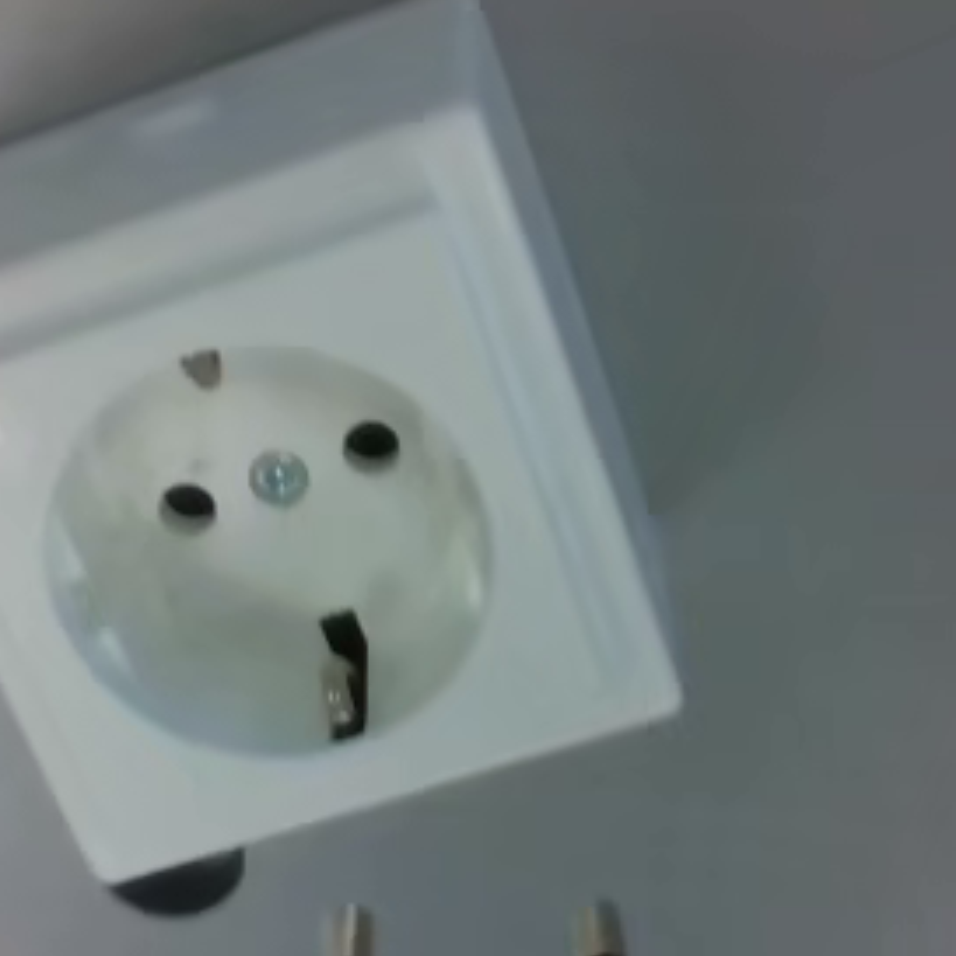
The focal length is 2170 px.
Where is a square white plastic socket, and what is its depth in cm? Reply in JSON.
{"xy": [225, 372], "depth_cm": 19.6}
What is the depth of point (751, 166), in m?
0.224
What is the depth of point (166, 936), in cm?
26.9
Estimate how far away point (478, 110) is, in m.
0.177
